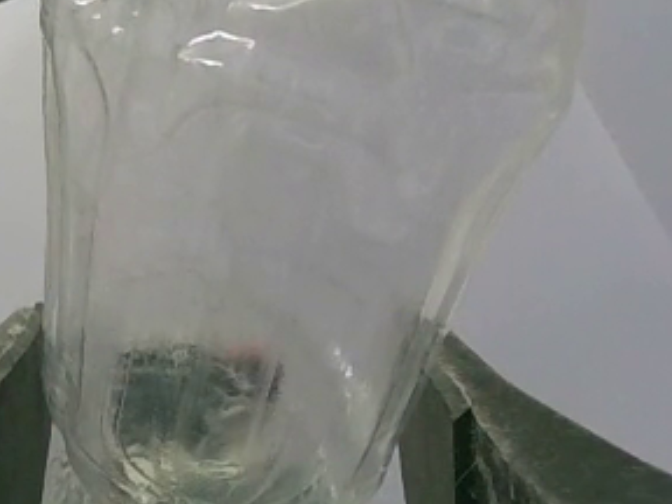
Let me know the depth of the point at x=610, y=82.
99.1 centimetres.

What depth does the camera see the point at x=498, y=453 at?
8.8 centimetres.

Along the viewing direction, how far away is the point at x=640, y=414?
100.3 centimetres.

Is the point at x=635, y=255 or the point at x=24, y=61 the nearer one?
The point at x=24, y=61.

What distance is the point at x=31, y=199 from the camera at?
86.5 centimetres.

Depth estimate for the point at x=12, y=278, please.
85.5 centimetres.

